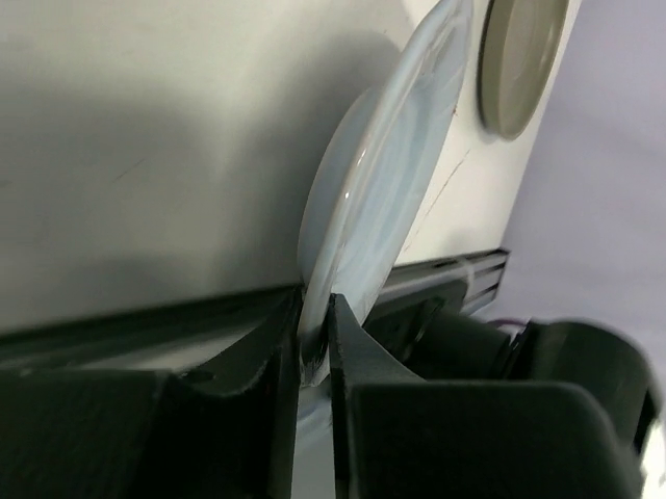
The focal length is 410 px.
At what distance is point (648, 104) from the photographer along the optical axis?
0.442 meters

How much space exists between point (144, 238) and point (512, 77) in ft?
0.977

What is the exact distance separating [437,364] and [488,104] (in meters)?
0.180

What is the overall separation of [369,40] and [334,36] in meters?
0.024

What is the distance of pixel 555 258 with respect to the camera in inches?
19.99

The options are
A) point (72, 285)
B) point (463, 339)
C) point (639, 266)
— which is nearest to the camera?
point (72, 285)

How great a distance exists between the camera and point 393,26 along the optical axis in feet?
0.568

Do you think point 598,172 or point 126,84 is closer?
point 126,84

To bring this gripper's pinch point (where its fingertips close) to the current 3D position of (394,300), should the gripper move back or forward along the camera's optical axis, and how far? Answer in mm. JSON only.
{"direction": "forward", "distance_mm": 111}

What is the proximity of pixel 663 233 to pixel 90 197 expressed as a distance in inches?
21.52

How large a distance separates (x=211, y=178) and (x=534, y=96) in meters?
0.324

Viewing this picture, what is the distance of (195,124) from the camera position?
0.113 meters

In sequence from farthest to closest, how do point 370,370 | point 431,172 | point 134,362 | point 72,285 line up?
point 431,172 > point 134,362 > point 72,285 > point 370,370

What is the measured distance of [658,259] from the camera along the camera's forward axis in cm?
44.8

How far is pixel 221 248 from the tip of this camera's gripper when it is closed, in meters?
0.038

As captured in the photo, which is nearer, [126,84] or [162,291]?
[126,84]

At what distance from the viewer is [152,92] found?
0.101m

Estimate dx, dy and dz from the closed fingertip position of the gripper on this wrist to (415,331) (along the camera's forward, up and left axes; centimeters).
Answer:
(13.2, -3.7, -6.4)

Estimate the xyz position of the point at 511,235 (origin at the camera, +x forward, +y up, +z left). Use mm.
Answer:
(535, 22, -238)

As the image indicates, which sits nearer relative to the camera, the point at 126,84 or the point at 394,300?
the point at 126,84

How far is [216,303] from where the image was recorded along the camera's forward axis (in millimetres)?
142

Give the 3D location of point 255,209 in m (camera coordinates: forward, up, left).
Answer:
(0.143, 0.015, 0.027)

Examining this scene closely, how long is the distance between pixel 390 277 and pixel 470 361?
0.244 feet

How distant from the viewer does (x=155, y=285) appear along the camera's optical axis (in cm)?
12.0

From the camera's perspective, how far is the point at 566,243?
49.8cm

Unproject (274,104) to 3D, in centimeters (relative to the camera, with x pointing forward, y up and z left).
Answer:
(13.4, 4.9, 1.9)

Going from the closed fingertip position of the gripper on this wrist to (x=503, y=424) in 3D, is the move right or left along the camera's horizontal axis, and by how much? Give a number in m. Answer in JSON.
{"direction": "right", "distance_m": 0.019}
